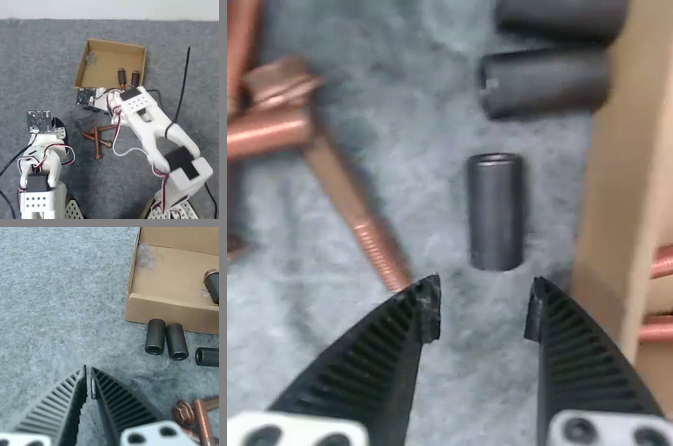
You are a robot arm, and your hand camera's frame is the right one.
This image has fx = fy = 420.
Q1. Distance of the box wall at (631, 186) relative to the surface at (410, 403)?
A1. I get 8cm.

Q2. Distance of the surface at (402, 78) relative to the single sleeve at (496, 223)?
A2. I get 5cm.

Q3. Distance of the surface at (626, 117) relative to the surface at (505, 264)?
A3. I get 6cm.

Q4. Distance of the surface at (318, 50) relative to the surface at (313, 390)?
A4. I get 9cm.

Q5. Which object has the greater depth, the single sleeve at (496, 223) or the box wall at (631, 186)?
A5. The single sleeve is farther.

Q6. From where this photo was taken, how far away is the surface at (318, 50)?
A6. Maybe 12cm.

